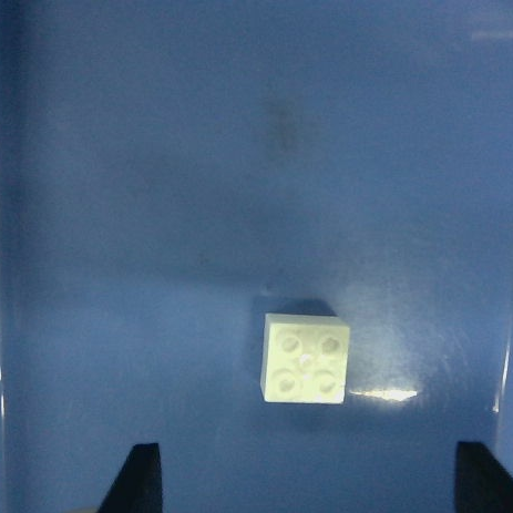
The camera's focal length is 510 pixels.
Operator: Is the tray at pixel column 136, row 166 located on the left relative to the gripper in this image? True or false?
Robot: True.
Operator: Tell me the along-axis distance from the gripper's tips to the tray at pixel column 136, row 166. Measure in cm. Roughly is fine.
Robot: 8 cm in the pointing direction.
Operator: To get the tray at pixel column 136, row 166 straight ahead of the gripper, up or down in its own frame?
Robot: You'd move up.
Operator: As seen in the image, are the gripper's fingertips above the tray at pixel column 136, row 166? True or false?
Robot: False.
